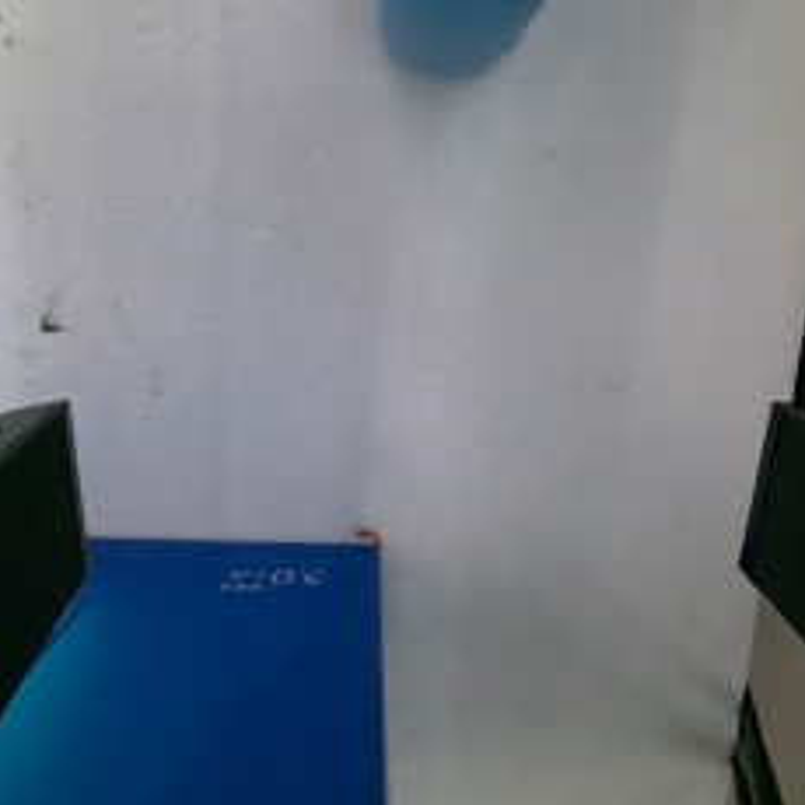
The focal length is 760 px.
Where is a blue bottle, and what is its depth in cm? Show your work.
Location: (446, 36)
Opposite edges: (383, 38), (519, 38)
Apparent size = 519 - 383 = 136 px
Real size ≈ 4.2 cm
Distance from the camera = focal length * real size / apparent size = 760 * 4.2 / 136 = 23.5 cm
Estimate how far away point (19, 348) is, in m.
0.265
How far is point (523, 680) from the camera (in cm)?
29.4
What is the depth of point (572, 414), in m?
0.265
